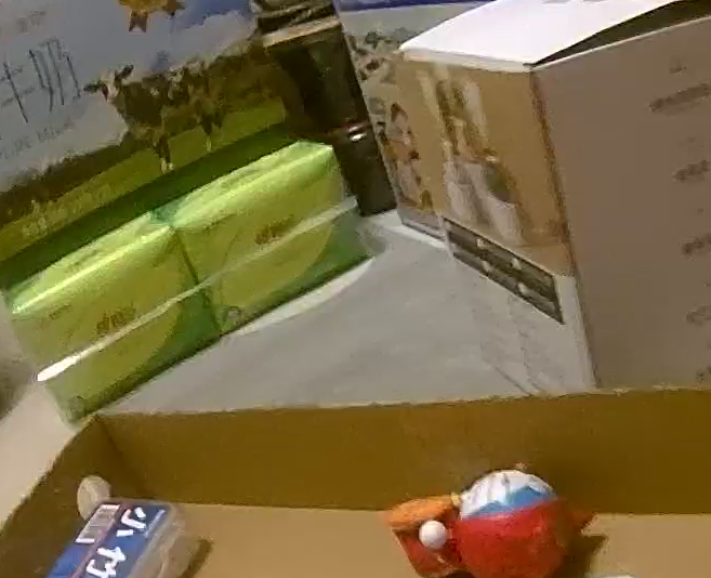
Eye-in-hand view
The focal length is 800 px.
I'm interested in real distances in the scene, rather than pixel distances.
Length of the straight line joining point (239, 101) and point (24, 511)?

14.3 inches

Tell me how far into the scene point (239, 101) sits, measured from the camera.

24.1 inches

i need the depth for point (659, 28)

11.6 inches

